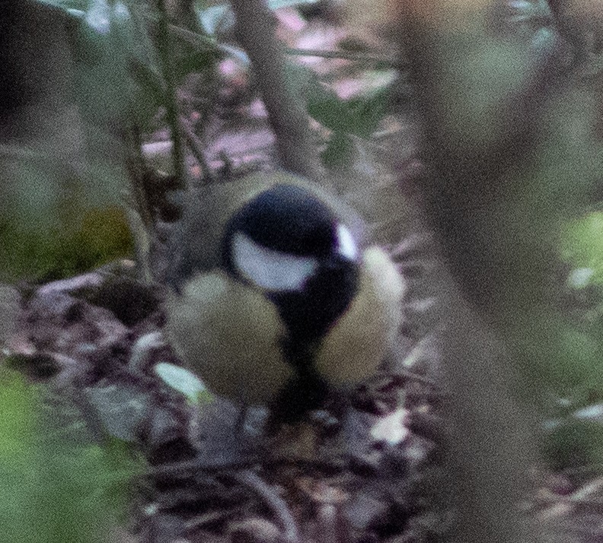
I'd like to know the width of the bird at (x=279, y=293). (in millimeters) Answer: 68 mm
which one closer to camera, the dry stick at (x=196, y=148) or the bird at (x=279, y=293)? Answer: The bird
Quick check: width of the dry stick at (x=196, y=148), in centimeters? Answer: 0.4 cm
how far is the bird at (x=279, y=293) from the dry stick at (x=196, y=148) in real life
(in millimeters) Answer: 109 mm
